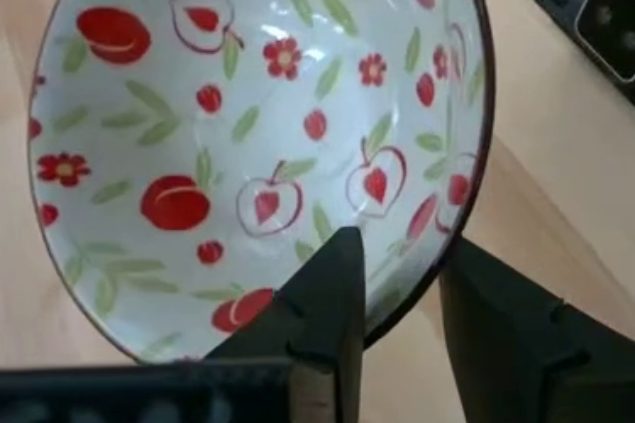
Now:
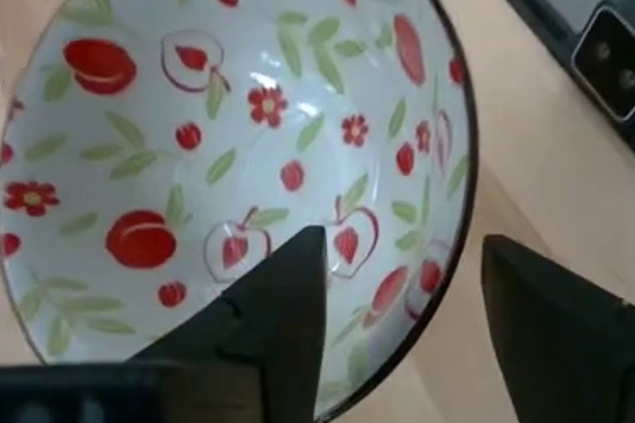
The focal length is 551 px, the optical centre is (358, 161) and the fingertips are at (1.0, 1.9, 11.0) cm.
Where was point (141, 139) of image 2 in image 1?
[164, 106]
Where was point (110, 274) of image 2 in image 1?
[148, 238]
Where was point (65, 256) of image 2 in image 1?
[102, 223]
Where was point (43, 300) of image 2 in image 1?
[85, 264]
